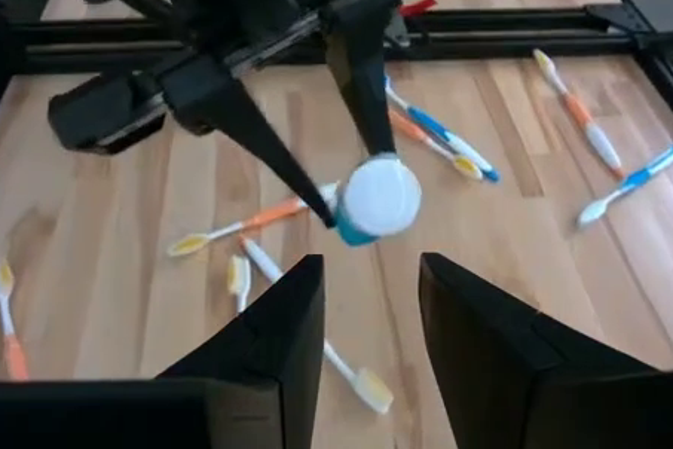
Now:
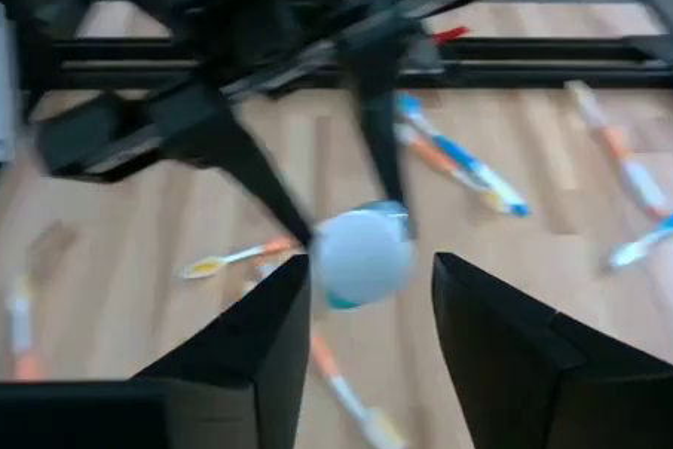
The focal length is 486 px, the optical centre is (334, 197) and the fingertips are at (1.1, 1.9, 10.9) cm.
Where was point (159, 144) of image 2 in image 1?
[163, 115]
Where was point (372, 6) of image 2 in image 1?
out of view
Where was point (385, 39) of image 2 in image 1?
[375, 9]
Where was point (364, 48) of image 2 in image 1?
[355, 18]
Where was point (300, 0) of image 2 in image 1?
out of view
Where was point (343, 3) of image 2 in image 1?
out of view
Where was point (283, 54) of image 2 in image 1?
[279, 26]
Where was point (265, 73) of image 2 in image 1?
[260, 44]
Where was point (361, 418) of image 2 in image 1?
[351, 378]
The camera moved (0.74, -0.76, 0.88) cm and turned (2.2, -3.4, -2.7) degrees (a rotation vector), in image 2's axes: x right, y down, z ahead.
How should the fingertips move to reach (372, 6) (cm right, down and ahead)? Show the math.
In image 1: out of view, so can't triangulate
Depth by eye ≈ 18.1 cm
Right of the camera = (x − centre x) × depth ÷ focal length = (372 − 334) × 18.1 ÷ 486 = 1.4 cm
Down from the camera = (y − centre y) × depth ÷ focal length = (6 − 197) × 18.1 ÷ 486 = -7.1 cm
From the fingertips = (right, down, depth) − fingertips = (1.4, -7.1, 18.1) − (1.1, 1.9, 10.9) = (0.3, -9.0, 7.2) cm
If I closed now, would that point be between the fingertips? no
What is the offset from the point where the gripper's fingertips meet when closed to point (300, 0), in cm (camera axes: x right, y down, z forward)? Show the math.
In image 1: out of view, so can't triangulate
Depth by eye ≈ 17.0 cm
Right of the camera = (x − centre x) × depth ÷ focal length = (300 − 334) × 17.0 ÷ 486 = -1.2 cm
Down from the camera = (y − centre y) × depth ÷ focal length = (0 − 197) × 17.0 ÷ 486 = -6.9 cm
From the fingertips = (right, down, depth) − fingertips = (-1.2, -6.9, 17.0) − (1.1, 1.9, 10.9) = (-2.3, -8.8, 6.1) cm
If I closed now, would that point be between the fingertips? no
